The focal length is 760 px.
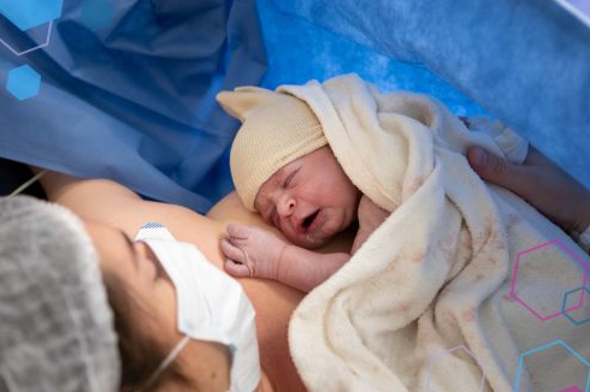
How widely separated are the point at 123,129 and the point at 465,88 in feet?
1.44

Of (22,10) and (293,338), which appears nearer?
(293,338)

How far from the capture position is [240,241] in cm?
77

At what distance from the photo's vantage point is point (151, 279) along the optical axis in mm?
513

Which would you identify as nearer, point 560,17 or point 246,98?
point 560,17

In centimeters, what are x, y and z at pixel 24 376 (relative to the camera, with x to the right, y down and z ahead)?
(-16, 11, 45)

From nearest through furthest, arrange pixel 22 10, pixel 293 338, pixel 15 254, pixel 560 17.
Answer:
1. pixel 15 254
2. pixel 560 17
3. pixel 293 338
4. pixel 22 10

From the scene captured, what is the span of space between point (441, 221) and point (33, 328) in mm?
431

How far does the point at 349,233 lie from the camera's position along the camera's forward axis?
886mm

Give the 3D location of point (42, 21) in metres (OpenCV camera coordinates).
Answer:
(-0.30, -0.21, 0.89)

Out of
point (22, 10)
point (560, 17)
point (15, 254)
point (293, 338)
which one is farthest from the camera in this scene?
point (22, 10)

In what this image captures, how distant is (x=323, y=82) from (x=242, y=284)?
355 mm

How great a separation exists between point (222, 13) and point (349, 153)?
35cm

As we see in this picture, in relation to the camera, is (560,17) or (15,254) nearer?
(15,254)

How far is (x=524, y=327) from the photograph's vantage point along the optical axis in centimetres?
74

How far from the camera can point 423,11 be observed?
681 millimetres

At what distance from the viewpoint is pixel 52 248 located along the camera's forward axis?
460 millimetres

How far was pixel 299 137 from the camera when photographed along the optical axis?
2.79 ft

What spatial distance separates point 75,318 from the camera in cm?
45

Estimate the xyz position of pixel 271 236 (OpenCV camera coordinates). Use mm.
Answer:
(-24, 42, 790)

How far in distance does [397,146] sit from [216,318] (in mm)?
350

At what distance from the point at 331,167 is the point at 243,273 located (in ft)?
0.55

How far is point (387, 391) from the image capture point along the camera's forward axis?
27.3 inches
